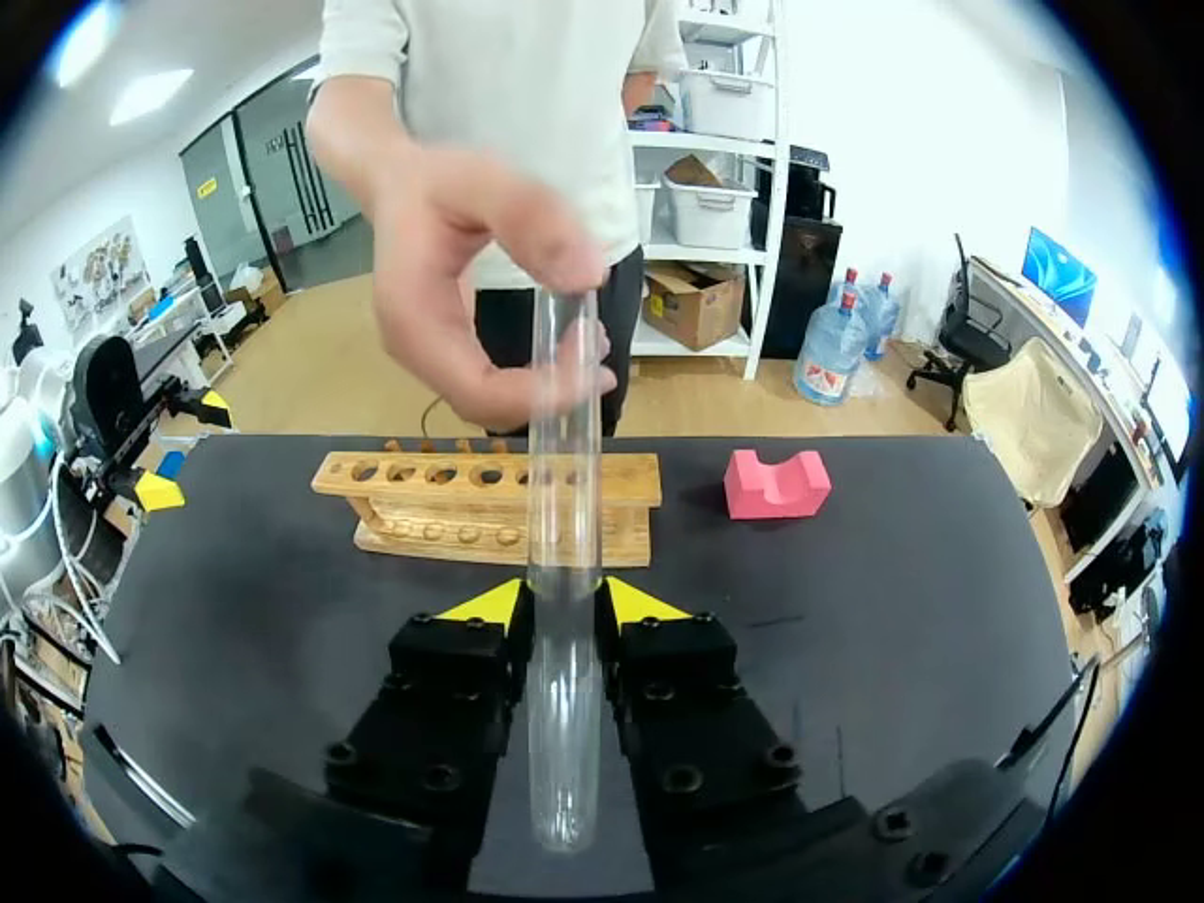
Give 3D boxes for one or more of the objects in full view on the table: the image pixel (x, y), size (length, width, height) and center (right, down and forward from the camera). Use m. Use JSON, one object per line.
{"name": "pink foam block", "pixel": [798, 486], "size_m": [0.084, 0.039, 0.040], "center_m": [0.143, 0.032, 0.305]}

